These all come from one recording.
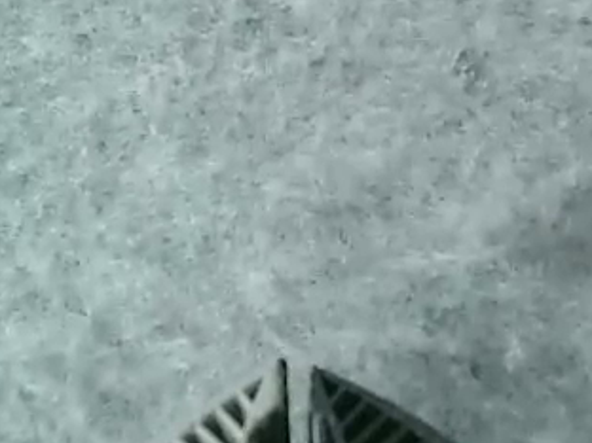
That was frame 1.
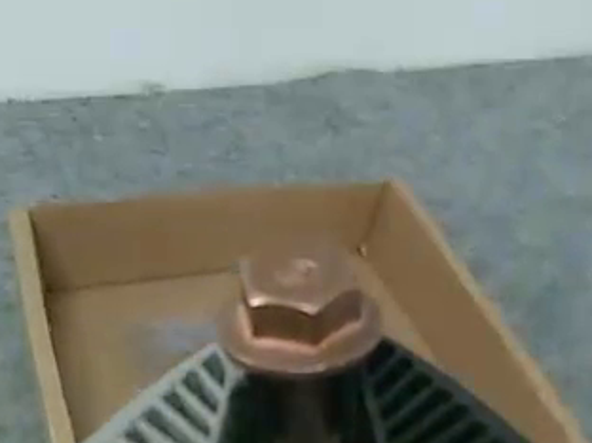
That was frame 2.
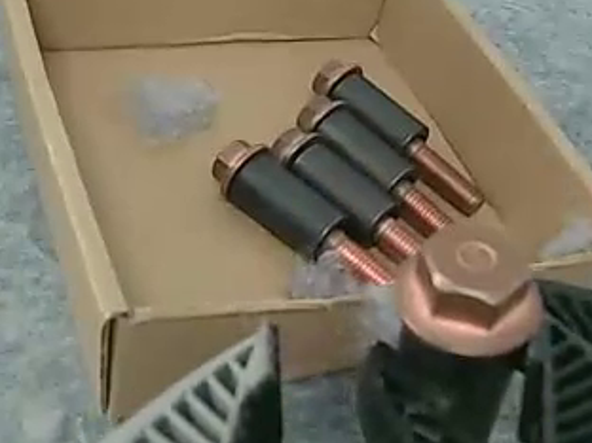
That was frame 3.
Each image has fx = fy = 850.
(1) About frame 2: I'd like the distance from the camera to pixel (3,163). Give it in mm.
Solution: Pixel (3,163) lies at roughly 396 mm from the camera.
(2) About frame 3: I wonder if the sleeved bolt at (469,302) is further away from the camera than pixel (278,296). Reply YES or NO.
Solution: NO.
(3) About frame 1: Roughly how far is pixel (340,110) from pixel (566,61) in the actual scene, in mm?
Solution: The actual distance between pixel (340,110) and pixel (566,61) is close to 55 mm.
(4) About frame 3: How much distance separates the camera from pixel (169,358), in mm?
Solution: In camera coordinates, pixel (169,358) has a depth of 188 mm.
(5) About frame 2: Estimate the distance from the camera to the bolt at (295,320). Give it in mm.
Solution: From where the picture was taken, the bolt at (295,320) is about 105 mm away.
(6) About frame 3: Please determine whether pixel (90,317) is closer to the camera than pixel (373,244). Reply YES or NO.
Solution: YES.
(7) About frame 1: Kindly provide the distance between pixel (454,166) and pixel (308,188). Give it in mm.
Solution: The distance from pixel (454,166) to pixel (308,188) is 34 mm.
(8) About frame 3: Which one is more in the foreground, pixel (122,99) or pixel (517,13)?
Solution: Comparing pixel (122,99) and pixel (517,13), the smaller distance from the camera belongs to pixel (122,99).
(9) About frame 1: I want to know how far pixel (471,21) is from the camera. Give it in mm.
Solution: The scene depth at pixel (471,21) is 211 mm.
